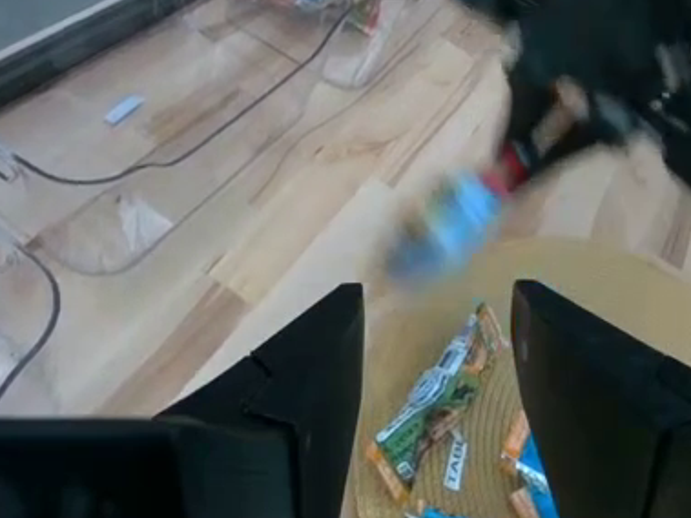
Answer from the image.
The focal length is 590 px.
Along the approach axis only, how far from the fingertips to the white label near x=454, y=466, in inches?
7 inches or so.
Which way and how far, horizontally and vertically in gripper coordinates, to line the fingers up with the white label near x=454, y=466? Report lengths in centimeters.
You'd move 3 centimeters right and 21 centimeters down.
